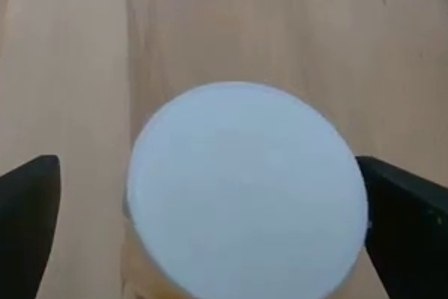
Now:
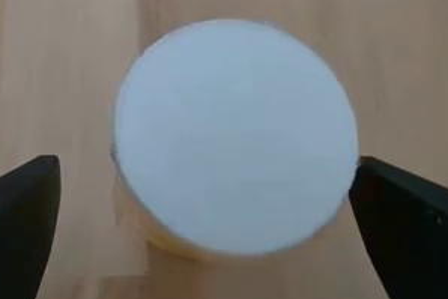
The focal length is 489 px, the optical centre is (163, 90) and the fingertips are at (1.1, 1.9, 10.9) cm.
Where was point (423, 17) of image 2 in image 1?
[403, 77]
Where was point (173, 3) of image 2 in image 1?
[163, 62]
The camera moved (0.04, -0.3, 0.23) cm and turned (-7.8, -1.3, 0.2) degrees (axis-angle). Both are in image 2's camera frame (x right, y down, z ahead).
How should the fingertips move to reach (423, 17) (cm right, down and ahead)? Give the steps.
Same point in image 1: (403, 77)
Lens distortion: small
Corrected for the turn = (403, 77) rotated by (7.8, 1.3, -0.2) degrees = (420, 8)
Disparity in y = 8 - 17 = -9 px, too small to triangulate
Depth by eye: about 17.7 cm
Right of the camera = (x - centre x) * depth / focal length = (423 - 163) * 17.7 / 489 = 9.4 cm
Down from the camera = (y - centre y) * depth / focal length = (17 - 90) * 17.7 / 489 = -2.6 cm
From the fingertips = (right, down, depth) - fingertips = (9.4, -2.6, 17.7) - (1.1, 1.9, 10.9) = (8.3, -4.5, 6.8) cm
Would the fingertips close on that exact spot? no
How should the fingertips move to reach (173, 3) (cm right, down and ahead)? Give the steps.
Same point in image 1: (163, 62)
Lens distortion: small
Corrected for the turn = (163, 62) rotated by (7.8, 1.3, -0.2) degrees = (174, -6)
Disparity in y = -6 - 3 = -9 px, too small to triangulate
Depth by eye: about 17.2 cm
Right of the camera = (x - centre x) * depth / focal length = (173 - 163) * 17.2 / 489 = 0.4 cm
Down from the camera = (y - centre y) * depth / focal length = (3 - 90) * 17.2 / 489 = -3.1 cm
From the fingertips = (right, down, depth) - fingertips = (0.4, -3.1, 17.2) - (1.1, 1.9, 10.9) = (-0.7, -5.0, 6.3) cm
Would the fingertips close on that exact spot? no
